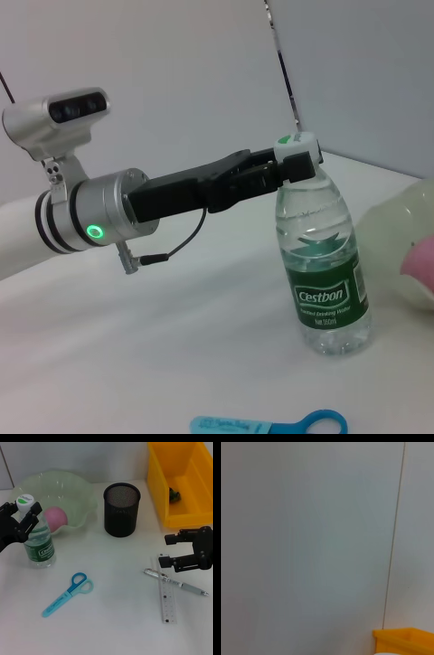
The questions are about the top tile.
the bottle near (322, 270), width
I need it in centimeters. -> 5.6 centimeters, roughly.
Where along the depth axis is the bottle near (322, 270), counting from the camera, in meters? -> Maybe 0.397 meters.
